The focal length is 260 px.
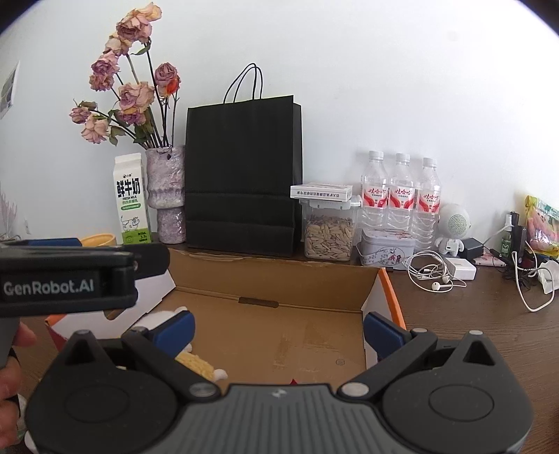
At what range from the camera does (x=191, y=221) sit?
0.58 metres

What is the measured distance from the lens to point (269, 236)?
540 mm

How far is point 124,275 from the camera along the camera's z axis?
0.243ft

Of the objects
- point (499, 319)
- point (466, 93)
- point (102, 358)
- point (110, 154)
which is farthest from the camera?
point (110, 154)

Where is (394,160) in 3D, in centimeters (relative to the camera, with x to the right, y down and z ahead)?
(25.7, -20.6, 51.8)

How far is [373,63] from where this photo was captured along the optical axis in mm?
460

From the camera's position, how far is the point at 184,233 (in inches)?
24.51

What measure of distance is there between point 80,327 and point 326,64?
67.8cm

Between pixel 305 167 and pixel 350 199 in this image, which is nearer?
pixel 350 199

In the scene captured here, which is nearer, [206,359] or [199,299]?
[206,359]

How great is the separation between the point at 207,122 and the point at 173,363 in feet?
1.82

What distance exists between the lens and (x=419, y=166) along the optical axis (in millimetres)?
508

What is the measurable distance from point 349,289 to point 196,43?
73.3cm

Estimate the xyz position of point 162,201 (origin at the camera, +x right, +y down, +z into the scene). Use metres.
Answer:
(-0.280, -0.120, 0.566)

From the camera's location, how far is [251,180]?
0.51 m

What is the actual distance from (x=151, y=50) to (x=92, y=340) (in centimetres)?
87.3

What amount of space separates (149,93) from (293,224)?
42.9 cm

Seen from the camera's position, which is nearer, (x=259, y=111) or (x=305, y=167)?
(x=259, y=111)

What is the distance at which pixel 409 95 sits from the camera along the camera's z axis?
468 millimetres

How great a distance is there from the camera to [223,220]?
55.7cm

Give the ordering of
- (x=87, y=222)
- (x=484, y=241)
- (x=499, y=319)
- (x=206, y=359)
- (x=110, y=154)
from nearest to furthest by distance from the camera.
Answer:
(x=206, y=359) < (x=499, y=319) < (x=484, y=241) < (x=110, y=154) < (x=87, y=222)

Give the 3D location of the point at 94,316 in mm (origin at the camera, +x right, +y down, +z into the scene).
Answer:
(-217, 74, 239)

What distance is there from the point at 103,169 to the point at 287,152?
2.260ft
